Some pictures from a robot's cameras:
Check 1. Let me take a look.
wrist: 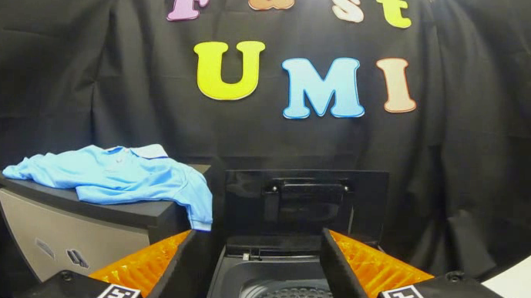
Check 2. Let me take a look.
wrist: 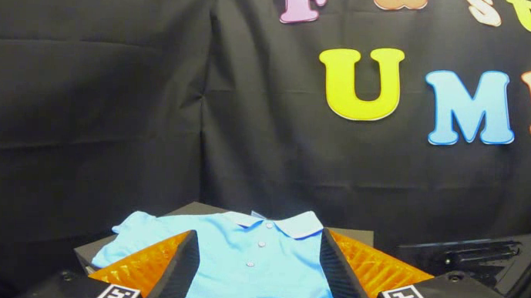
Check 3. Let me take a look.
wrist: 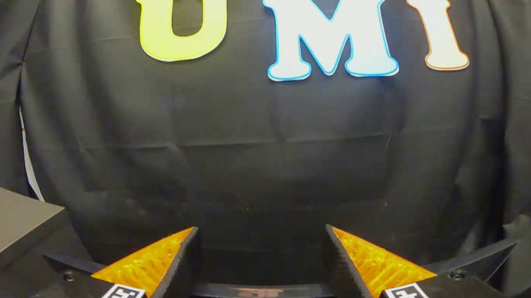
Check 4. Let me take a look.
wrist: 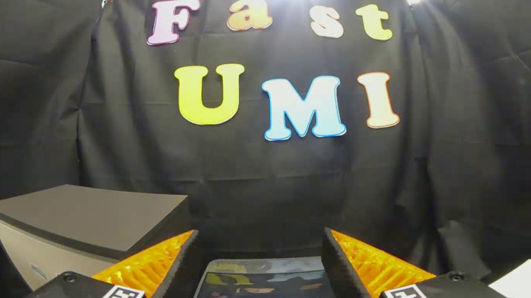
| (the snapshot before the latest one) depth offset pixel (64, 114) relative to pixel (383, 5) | 8.3 cm |
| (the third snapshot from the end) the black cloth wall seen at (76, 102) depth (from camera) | 57.8 cm |
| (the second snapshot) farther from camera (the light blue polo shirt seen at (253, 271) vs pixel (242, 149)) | Pixel (242, 149) |
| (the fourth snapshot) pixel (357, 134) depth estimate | 105.6 cm |
